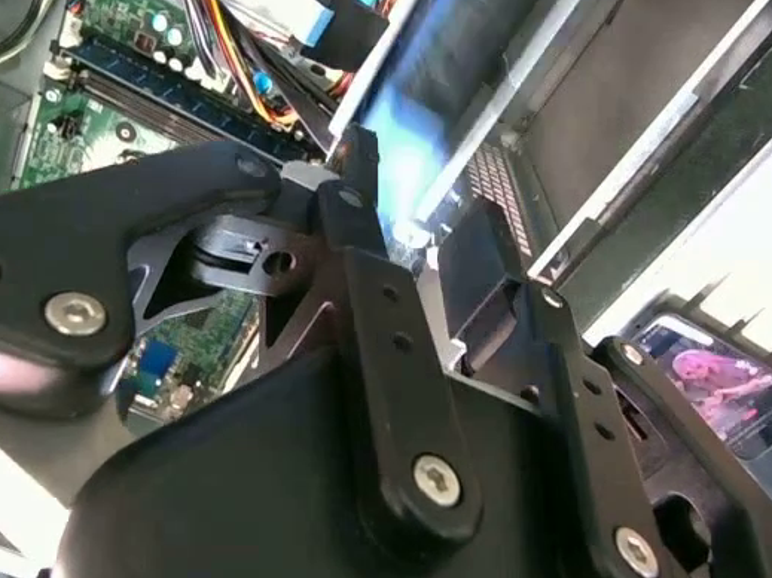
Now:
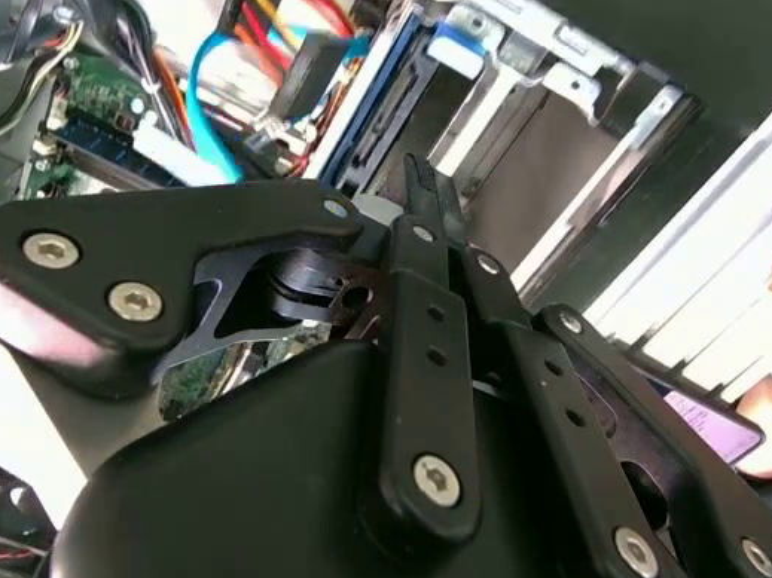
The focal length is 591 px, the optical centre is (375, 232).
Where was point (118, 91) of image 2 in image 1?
[138, 8]
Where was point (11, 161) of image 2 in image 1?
[17, 93]
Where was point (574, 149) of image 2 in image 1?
[668, 43]
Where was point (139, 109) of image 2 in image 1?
[161, 26]
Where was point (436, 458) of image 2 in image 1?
on the gripper
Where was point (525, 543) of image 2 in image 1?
on the gripper
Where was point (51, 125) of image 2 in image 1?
[64, 43]
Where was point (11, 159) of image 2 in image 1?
[17, 91]
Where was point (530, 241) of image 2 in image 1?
[615, 149]
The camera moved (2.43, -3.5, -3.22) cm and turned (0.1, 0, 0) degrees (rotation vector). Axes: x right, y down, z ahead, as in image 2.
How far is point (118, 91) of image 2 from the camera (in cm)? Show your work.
Match in image 1: (138, 8)
Lens distortion: small
With the camera's turn undone = (138, 8) rotated by (-0.1, 0, 0) degrees = (138, 9)
Shift in y = 9 - 91 = -82 px
Pixels from centre = 9 - 232 = -223 px
Depth = (focal length × move down - pixels from centre × move ahead) / shift = (591 × (-3.5) - (-223) × (-3.22)) / (-82) = (-2068.5 - 718.06) / (-82) = -2786.56 / (-82) = 34.0 cm
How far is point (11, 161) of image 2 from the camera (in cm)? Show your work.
Match in image 1: (17, 93)
Lens distortion: small
With the camera's turn undone = (17, 93) rotated by (-0.1, 0, 0) degrees = (17, 94)
Shift in y = 94 - 161 = -67 px
Pixels from centre = 94 - 232 = -138 px
Depth = (focal length × move down - pixels from centre × move ahead) / shift = (591 × (-3.5) - (-138) × (-3.22)) / (-67) = (-2068.5 - 444.36) / (-67) = -2512.86 / (-67) = 37.5 cm
